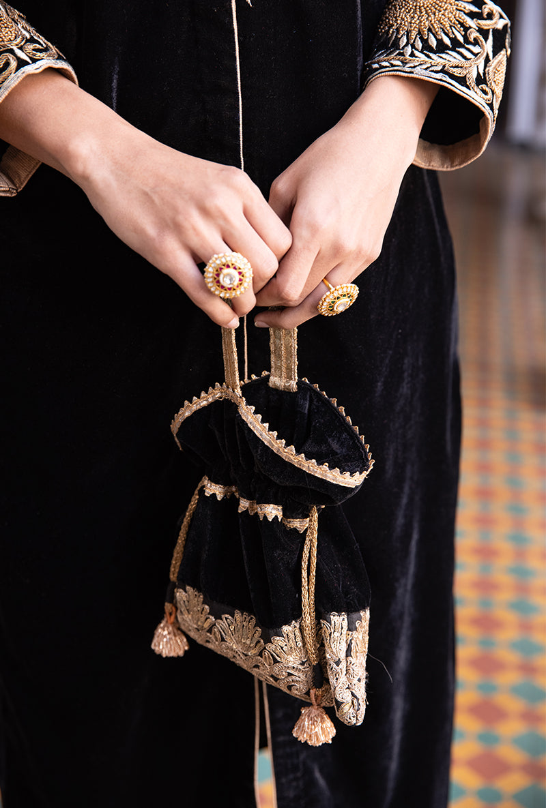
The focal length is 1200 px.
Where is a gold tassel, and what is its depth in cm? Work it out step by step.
Location: (169, 636)
Opposite edges: (167, 603), (170, 656)
Span in the image = √((170 - 167)² + (656 - 603)²) = 53 px
Real span ≈ 3.2 cm
Depth = focal length × real span / span in the image = 1200 × 3.2 / 53 = 72.5 cm
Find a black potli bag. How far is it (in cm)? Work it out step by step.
Location: (271, 539)
Opposite edges: (233, 332), (301, 739)
Span in the image = √((301 - 233)² + (739 - 332)²) = 413 px
Real span ≈ 22.9 cm
Depth = focal length × real span / span in the image = 1200 × 22.9 / 413 = 66.5 cm
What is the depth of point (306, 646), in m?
0.67
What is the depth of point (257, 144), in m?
0.67
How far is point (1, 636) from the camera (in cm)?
78.6
